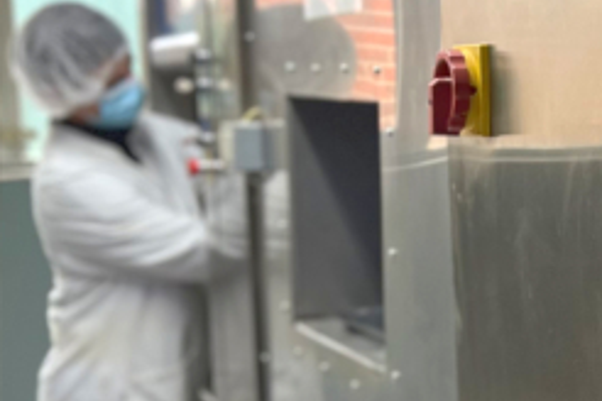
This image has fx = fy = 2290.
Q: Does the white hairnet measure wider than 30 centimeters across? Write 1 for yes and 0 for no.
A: 0
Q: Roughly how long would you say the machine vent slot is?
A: Probably 40 centimeters.
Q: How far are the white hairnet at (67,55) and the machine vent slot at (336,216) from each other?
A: roughly 94 centimeters
